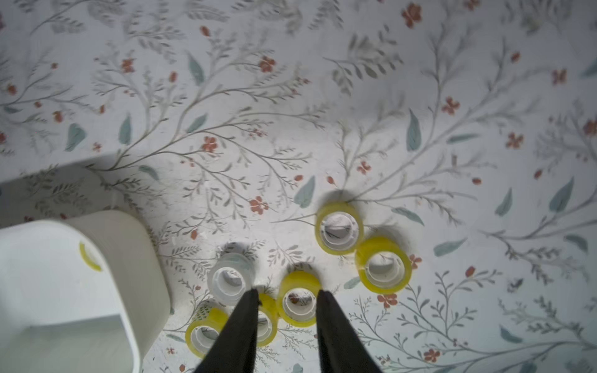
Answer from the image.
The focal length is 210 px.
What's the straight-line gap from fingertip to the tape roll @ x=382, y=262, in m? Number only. 0.156
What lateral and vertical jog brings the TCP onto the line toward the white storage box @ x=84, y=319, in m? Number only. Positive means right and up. -0.261, -0.175
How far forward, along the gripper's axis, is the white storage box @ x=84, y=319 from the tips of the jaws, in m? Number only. 0.099
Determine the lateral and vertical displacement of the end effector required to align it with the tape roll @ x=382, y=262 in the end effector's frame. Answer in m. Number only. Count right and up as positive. 0.095, -0.078
